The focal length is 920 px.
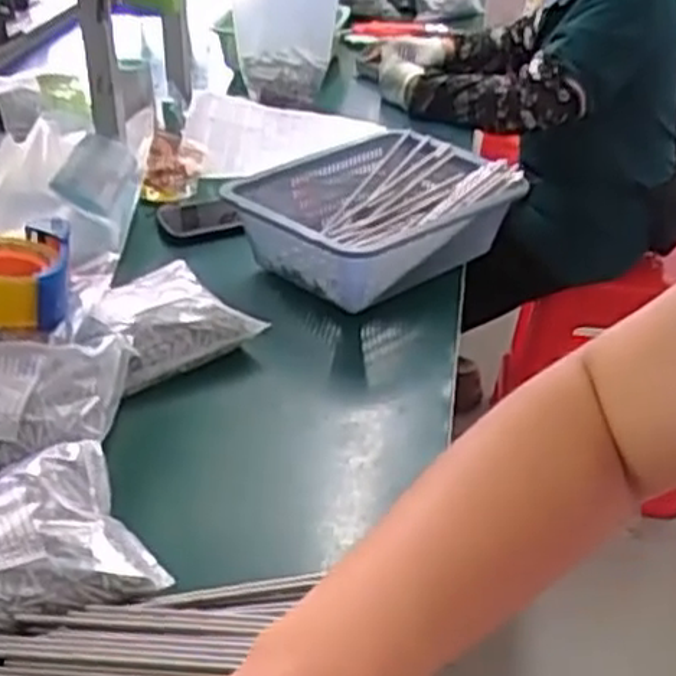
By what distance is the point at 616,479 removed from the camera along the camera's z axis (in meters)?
0.35

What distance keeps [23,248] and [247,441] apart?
0.28m

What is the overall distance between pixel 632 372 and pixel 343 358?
605 millimetres

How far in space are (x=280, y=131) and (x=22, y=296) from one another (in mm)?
592

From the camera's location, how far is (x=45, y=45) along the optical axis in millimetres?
1586

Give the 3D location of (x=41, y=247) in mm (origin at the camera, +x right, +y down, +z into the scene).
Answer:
(-284, -82, 926)

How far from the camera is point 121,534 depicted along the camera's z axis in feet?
2.24

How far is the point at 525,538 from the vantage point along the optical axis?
1.072 feet

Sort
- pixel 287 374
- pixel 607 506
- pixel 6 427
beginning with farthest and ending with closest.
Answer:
pixel 287 374 > pixel 6 427 > pixel 607 506

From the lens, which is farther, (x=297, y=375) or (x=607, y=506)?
(x=297, y=375)

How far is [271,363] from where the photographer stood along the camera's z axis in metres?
0.92

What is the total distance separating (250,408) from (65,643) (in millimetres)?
346

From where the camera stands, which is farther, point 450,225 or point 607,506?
point 450,225

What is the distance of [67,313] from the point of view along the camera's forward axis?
909 millimetres

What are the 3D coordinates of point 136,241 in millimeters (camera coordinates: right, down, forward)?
(-228, -104, 1091)

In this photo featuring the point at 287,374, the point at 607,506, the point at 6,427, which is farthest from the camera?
the point at 287,374

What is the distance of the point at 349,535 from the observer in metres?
0.71

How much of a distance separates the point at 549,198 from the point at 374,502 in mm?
859

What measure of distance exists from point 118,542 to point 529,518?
415mm

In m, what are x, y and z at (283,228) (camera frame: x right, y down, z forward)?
(-0.055, -0.107, 0.978)

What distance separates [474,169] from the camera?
1.08 meters

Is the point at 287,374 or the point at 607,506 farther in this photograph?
the point at 287,374

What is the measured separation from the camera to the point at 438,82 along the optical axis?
1.40m
